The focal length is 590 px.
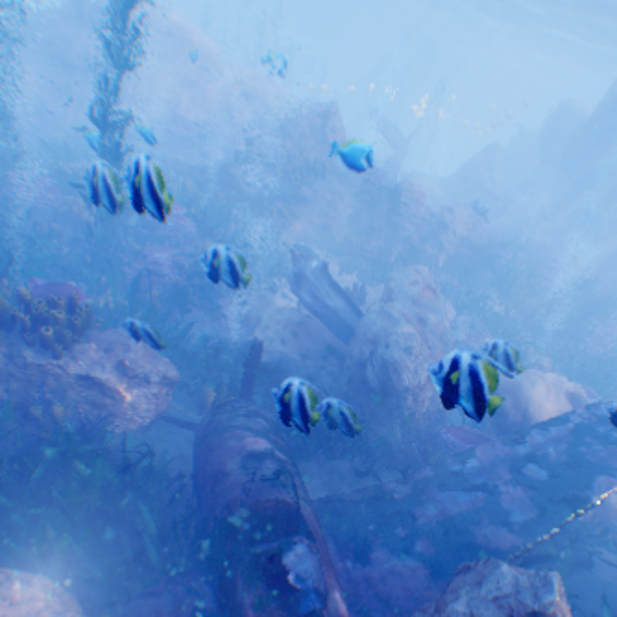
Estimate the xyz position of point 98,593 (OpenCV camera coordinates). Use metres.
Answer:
(-2.38, 3.31, 6.87)

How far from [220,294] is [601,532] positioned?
11191 millimetres

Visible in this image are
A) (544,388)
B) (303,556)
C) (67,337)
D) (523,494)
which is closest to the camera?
(303,556)

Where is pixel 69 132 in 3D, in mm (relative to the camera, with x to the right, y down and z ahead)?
(-8935, -6503, 26883)

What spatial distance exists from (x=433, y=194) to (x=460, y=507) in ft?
78.1

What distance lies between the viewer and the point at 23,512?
302 inches

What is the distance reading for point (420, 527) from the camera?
26.0ft

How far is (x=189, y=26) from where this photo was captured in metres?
28.5

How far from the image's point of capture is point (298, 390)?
17.4 ft

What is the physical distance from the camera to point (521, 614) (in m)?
5.13

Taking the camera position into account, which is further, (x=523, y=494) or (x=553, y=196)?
(x=553, y=196)

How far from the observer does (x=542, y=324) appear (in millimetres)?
19242

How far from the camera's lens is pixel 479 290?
2033 centimetres

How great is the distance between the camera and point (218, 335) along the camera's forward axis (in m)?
15.7

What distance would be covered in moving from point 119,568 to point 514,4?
4287cm

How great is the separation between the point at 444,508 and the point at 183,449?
4.32m

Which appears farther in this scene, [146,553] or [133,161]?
[146,553]

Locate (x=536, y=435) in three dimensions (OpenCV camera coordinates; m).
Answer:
(3.84, 2.11, 9.26)

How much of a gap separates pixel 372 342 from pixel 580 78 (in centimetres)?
6132

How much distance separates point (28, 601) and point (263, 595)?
76.2 inches

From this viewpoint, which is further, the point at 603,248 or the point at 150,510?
the point at 603,248

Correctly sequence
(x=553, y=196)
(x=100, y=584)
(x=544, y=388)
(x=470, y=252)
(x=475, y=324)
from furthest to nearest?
(x=553, y=196) → (x=470, y=252) → (x=475, y=324) → (x=544, y=388) → (x=100, y=584)

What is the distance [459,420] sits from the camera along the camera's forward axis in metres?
13.9
